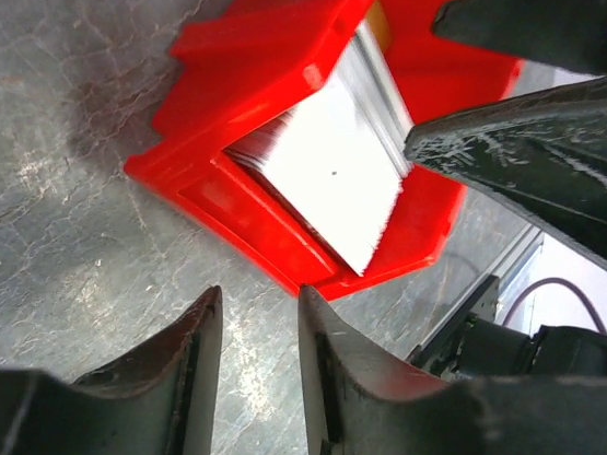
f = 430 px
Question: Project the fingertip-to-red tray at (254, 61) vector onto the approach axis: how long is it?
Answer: Something like 4.4 cm.

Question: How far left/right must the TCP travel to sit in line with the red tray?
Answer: 0.1 cm left, approximately.

